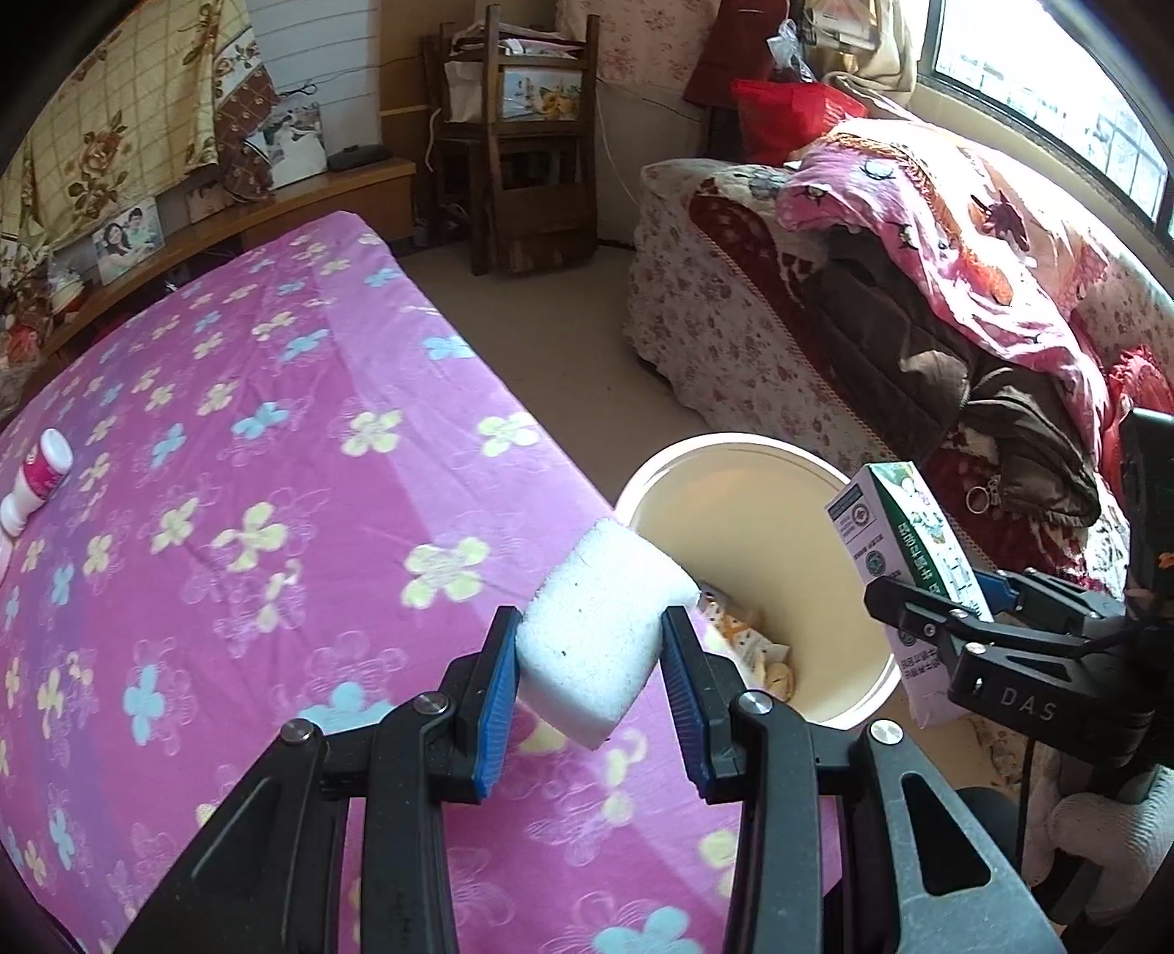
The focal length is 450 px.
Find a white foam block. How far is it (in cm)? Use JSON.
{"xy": [588, 634], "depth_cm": 10.6}
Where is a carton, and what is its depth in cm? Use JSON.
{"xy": [886, 514], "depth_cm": 15.7}
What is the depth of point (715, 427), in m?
0.873
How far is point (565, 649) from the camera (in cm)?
10.2
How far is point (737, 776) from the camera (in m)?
0.060
